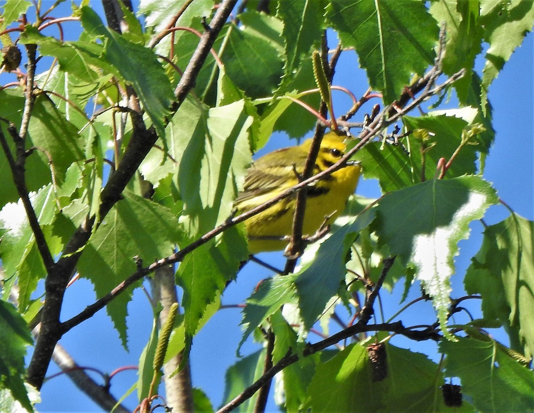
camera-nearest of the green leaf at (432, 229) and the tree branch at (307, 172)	The green leaf.
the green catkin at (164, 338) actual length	38 mm.
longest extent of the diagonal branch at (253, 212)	251 mm.
